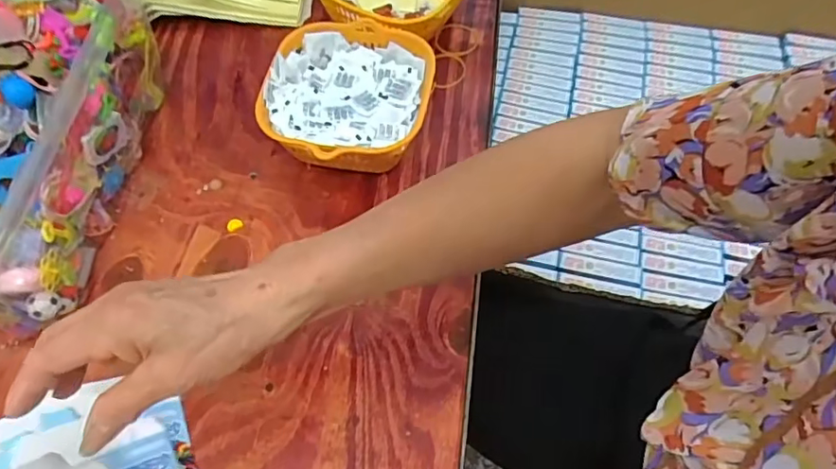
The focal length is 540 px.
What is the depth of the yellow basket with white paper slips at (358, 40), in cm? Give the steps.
Edge pixels: (256, 100), (429, 99)
Actual size ≈ 15.1 cm
Size in pixels = √((429 - 256)² + (100 - 99)²) = 173 px
Depth = focal length × actual size / size in pixels = 540 × 15.1 / 173 = 47.1 cm
